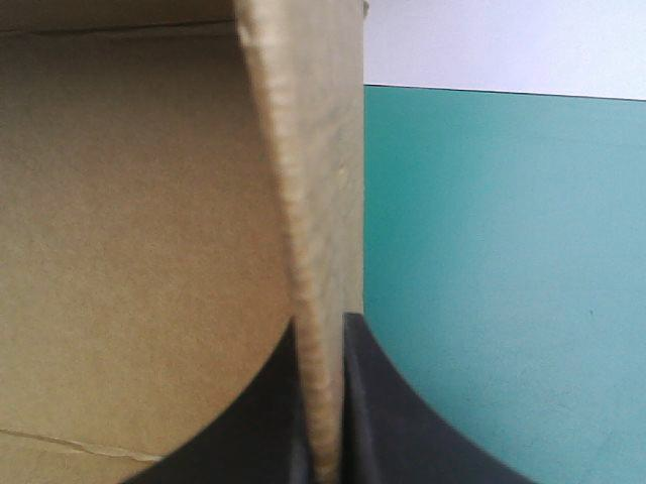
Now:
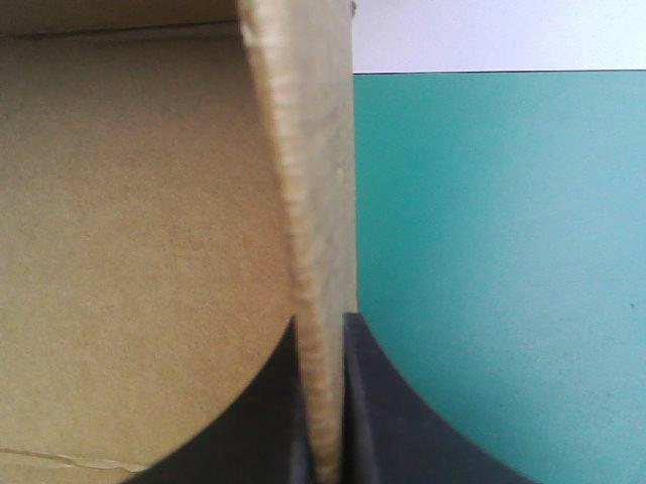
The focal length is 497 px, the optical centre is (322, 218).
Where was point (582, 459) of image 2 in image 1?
[541, 450]
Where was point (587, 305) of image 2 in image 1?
[551, 310]
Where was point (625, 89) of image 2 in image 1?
[593, 116]
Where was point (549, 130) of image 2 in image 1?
[524, 149]
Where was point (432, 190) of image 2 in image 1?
[414, 198]
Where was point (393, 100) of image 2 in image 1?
[380, 112]
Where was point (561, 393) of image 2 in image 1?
[524, 390]
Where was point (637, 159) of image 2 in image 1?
[601, 181]
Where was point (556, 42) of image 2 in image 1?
[534, 69]
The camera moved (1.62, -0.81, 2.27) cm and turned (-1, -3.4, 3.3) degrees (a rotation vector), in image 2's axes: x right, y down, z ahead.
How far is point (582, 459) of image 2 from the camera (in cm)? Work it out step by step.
In image 1: (541, 450)
Lens distortion: small
Corrected for the turn = (541, 450) rotated by (1, 3.4, -3.3) degrees = (588, 432)
Parallax in y = 432 - 459 = -27 px
Pixels from centre = 432 - 218 = 214 px
Depth = (focal length * move down - pixels from centre * move ahead) / parallax = (497 * (-0.81) - 214 * 2.27) / (-27) = (-402.57 - 485.78) / (-27) = -888.35 / (-27) = 32.9 cm
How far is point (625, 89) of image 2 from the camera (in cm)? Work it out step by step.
In image 1: (593, 116)
Lens distortion: small
Corrected for the turn = (593, 116) rotated by (1, 3.4, -3.3) degrees = (627, 86)
Parallax in y = 86 - 89 = -3 px, too small to triangulate
Depth ≈ 44.8 cm
